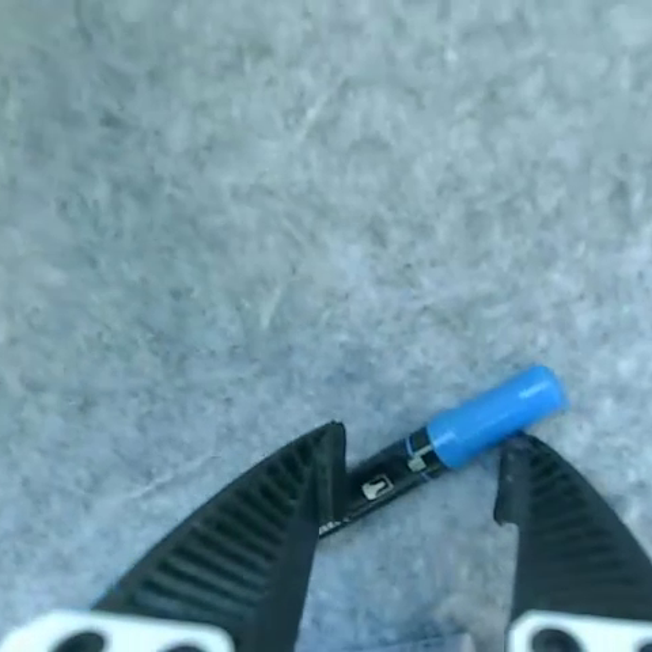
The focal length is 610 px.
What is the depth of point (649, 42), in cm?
10.2
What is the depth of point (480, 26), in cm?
10.8
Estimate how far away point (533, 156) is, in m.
0.110
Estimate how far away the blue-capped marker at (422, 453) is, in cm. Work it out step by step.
True size ~ 4.9 cm
Endpoints: (349, 492), (558, 383)
Size in pixels = sqrt((558 - 349)**2 + (492 - 383)**2) = 236 px
Depth = focal length * true size / size in pixels = 610 * 4.9 / 236 = 12.7 cm
